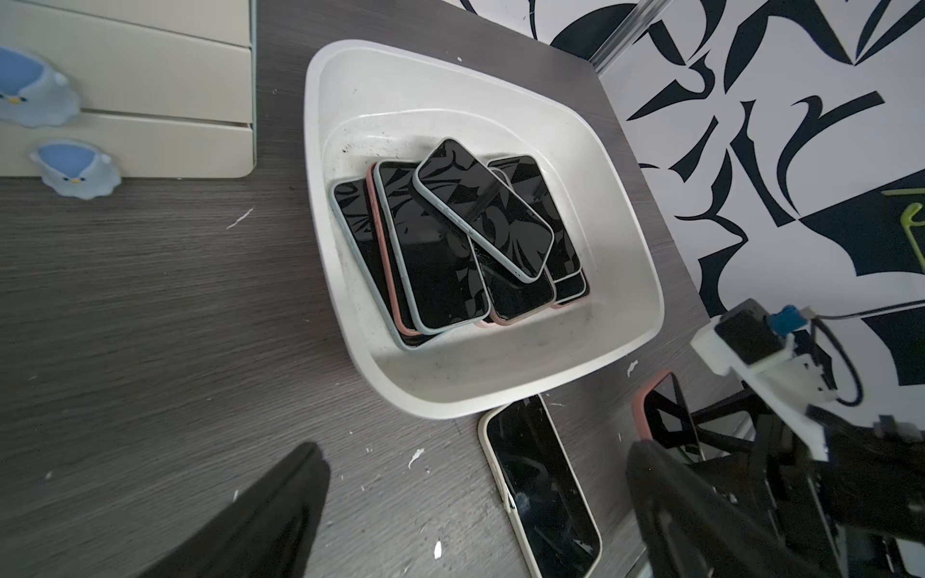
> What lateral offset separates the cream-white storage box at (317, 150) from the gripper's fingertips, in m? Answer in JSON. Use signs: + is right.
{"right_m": -0.096}
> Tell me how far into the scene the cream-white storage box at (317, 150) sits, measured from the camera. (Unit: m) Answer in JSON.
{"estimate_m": 0.203}
